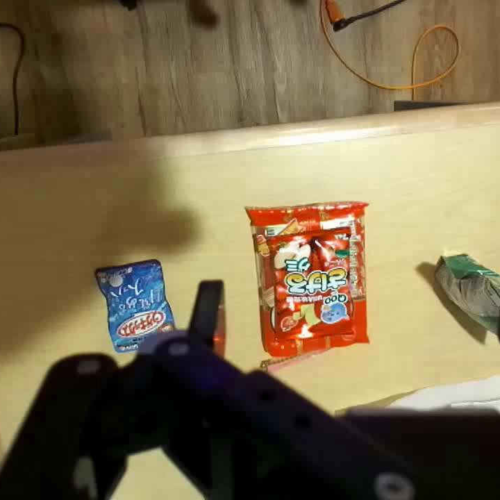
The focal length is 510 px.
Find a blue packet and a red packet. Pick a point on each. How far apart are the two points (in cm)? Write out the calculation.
Blue packet: pixel (136, 307), depth ≈ 65.6 cm
Red packet: pixel (314, 285), depth ≈ 65.0 cm
Offset in the image plane ≈ 23.0 cm
Depth offset = 65.6 - 65.0 = 0.6 cm
Total distance = √(offset in the image plane² + depth offset²) = √(23.0² + 0.6²) = 23.0 cm
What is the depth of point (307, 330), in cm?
67.0
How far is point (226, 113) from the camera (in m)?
1.356
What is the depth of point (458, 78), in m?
1.389
